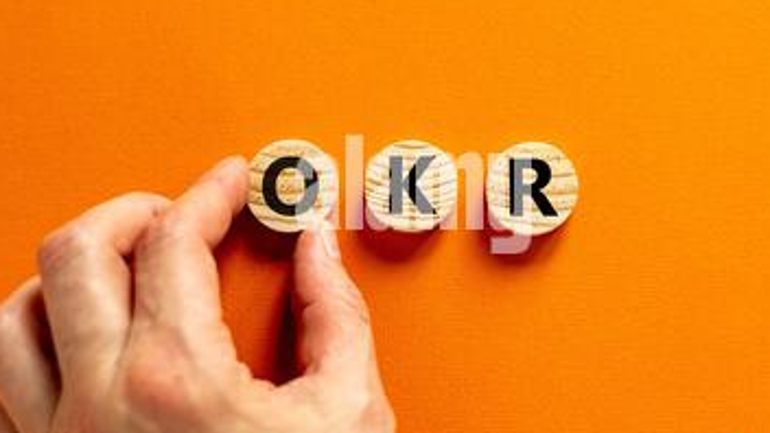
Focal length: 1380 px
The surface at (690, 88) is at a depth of 46.8 cm.
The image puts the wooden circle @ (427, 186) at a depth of 45.0 cm.
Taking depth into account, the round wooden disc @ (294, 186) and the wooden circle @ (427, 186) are 4.3 cm apart.
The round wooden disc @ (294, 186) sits 44.8 cm from the camera.
